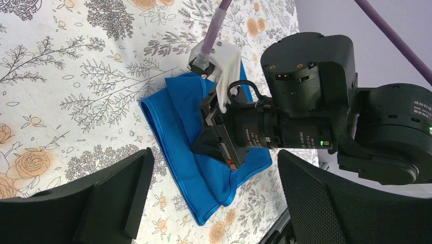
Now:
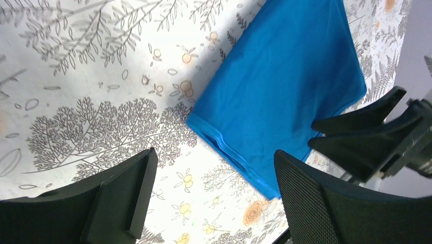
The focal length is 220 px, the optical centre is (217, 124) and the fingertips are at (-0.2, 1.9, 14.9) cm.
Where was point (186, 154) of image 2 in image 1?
[159, 181]
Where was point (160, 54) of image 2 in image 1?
[140, 118]
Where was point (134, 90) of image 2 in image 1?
[125, 139]
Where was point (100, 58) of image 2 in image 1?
[107, 122]
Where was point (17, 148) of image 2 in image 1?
[59, 176]
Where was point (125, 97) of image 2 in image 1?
[120, 144]
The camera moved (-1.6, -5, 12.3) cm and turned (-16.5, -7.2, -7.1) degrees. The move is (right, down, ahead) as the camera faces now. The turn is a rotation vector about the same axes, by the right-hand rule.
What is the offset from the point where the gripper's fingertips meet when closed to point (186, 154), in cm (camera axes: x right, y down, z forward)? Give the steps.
Same point in image 1: (159, 181)
Lens distortion: small
With the camera's turn undone = (159, 181) rotated by (16.5, 7.2, 7.1) degrees = (187, 110)
Shift in y = 110 − 154 = -44 px
Pixels from centre = 110 − 124 = -14 px
Depth = (focal length × move down − pixels from centre × move ahead) ÷ shift = (220 × (-5) − (-14) × 12.3) ÷ (-44) = (-1100 − (-172.2)) ÷ (-44) = -927.8 ÷ (-44) = 21.1 cm
Right of the camera = (x − centre x) × depth ÷ focal length = (186 − 217) × 21.1 ÷ 220 = -3.0 cm
Down from the camera = (y − centre y) × depth ÷ focal length = (154 − 124) × 21.1 ÷ 220 = 2.9 cm
Offset = (right, down, depth) − fingertips = (-3.0, 2.9, 21.1) − (-0.2, 1.9, 14.9) = (-2.8, 1.0, 6.2) cm
Between the fingers? no
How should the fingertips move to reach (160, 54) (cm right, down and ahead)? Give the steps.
Same point in image 1: (140, 118)
Lens distortion: small
With the camera's turn undone = (140, 118) rotated by (16.5, 7.2, 7.1) degrees = (172, 46)
Shift in x = 172 − 160 = 12 px
Pixels from centre = 172 − 217 = -45 px
Depth = (focal length × move right − pixels from centre × move ahead) ÷ shift = (220 × (-1.6) − (-45) × 12.3) ÷ 12 = (-352 − (-553.5)) ÷ 12 = 201.5 ÷ 12 = 16.8 cm
Right of the camera = (x − centre x) × depth ÷ focal length = (160 − 217) × 16.8 ÷ 220 = -4.4 cm
Down from the camera = (y − centre y) × depth ÷ focal length = (54 − 124) × 16.8 ÷ 220 = -5.3 cm
Offset = (right, down, depth) − fingertips = (-4.4, -5.3, 16.8) − (-0.2, 1.9, 14.9) = (-4.2, -7.2, 1.9) cm
Between the fingers? no
